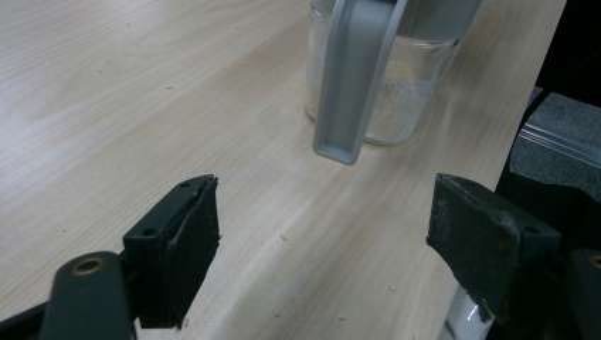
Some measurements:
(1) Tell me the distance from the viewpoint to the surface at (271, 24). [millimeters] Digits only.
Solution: 264
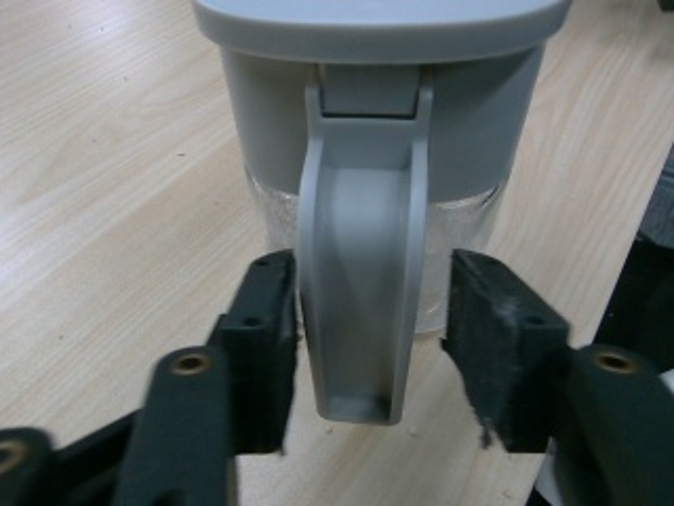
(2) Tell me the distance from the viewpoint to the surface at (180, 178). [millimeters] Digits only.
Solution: 225
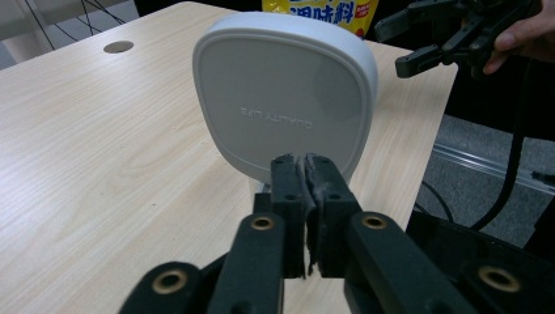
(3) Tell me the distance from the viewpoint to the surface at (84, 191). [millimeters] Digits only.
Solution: 267
